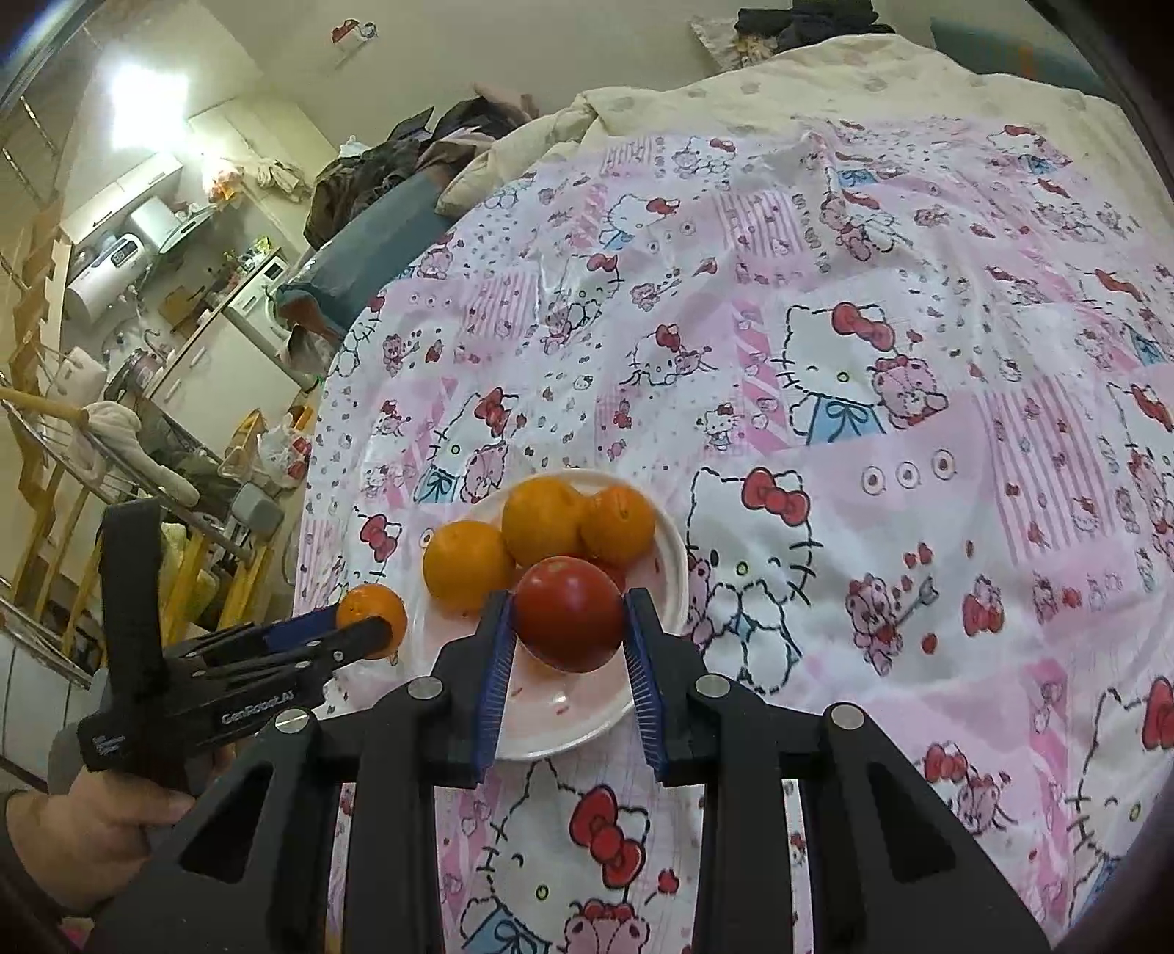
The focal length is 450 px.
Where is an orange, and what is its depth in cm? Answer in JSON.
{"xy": [467, 558], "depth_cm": 27.8}
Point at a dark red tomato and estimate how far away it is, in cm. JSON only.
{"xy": [569, 607], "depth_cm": 11.0}
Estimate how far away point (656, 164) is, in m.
0.521
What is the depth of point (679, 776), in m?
0.063
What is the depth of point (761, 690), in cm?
18.8
